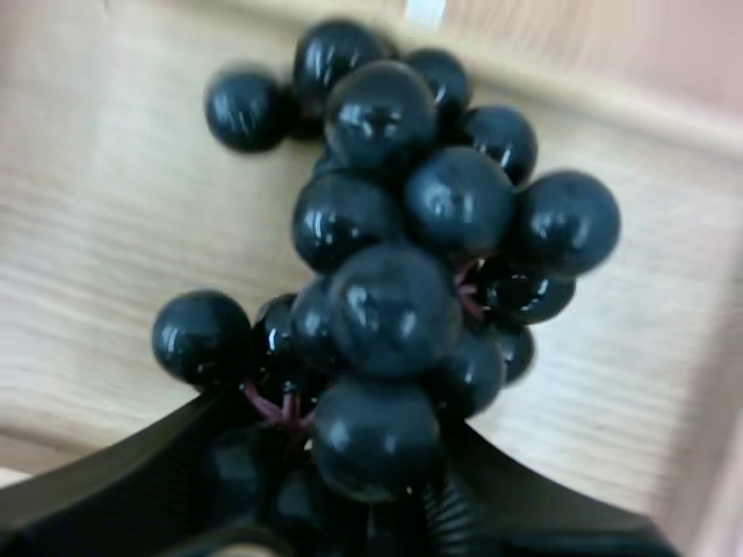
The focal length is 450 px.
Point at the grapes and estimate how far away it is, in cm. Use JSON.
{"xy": [395, 268], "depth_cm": 8.5}
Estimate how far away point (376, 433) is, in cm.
8.3
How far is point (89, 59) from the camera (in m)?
0.13
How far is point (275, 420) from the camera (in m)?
0.12
